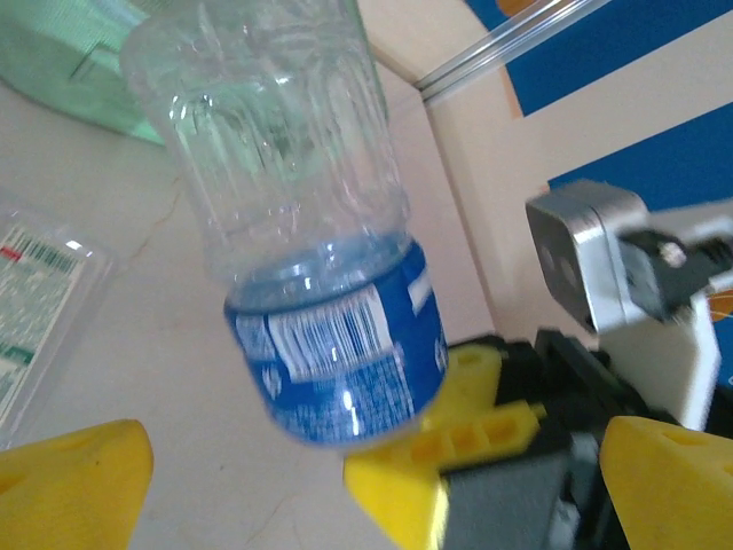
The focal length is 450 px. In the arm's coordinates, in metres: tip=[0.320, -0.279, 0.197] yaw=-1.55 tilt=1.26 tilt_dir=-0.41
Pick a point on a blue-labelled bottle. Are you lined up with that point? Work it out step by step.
Blue-labelled bottle: at (304, 283)
Where the gripper would land if lowered straight down: (30, 511)
Error right in the picture ~ -0.010 m (as if seen from straight overhead; perspective puts the point's pixel right of the landing spot)
Error up in the picture ~ 0.040 m
Picture right, in the arm's axes = (cos(yaw), sin(yaw)) = (cos(-1.55), sin(-1.55)) = (0.021, -1.000)
Picture up, in the arm's axes = (-sin(yaw), cos(yaw)) = (1.000, 0.021)
Move = error right * picture right + error up * picture up = -0.010 * (0.021, -1.000) + 0.040 * (1.000, 0.021) = (0.040, 0.011) m
New position = tip + move = (0.320, -0.279) + (0.040, 0.011) = (0.360, -0.268) m
Length of the move = sqrt(0.040**2 + 0.011**2) = 0.041 m
Lined up (within 0.02 m)? 0.041 >= 0.02, so no
